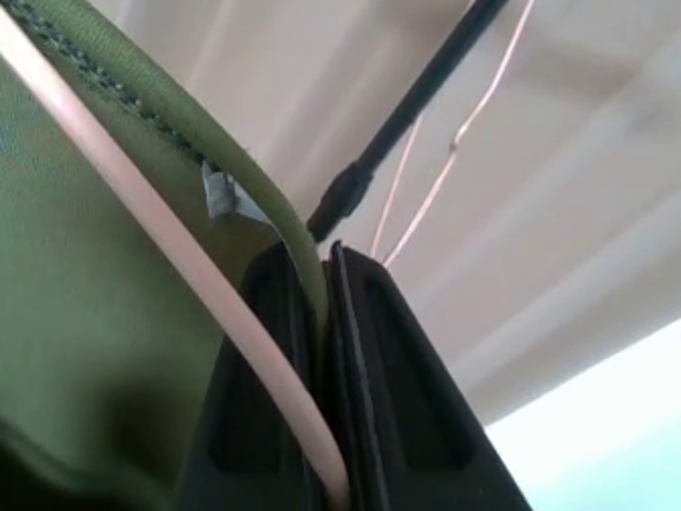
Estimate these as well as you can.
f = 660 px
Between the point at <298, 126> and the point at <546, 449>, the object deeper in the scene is the point at <546, 449>.
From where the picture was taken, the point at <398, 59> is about eighty-five centimetres away.
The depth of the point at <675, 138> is ninety centimetres.
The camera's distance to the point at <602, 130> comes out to ninety-two centimetres.
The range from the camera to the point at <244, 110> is eighty-eight centimetres.
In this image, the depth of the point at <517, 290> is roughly one hundred fifteen centimetres.
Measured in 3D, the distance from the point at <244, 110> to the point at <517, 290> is fifty-six centimetres.
